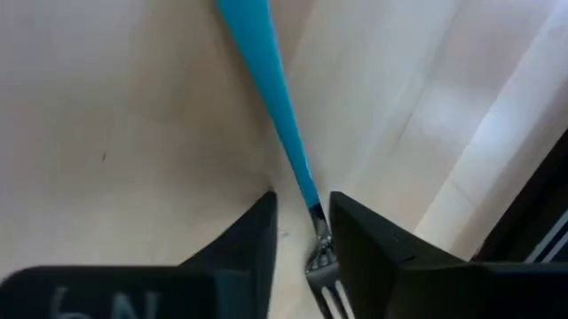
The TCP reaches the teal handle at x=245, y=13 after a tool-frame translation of 2.0 cm to the left, 6.4 cm up and 1.7 cm back.
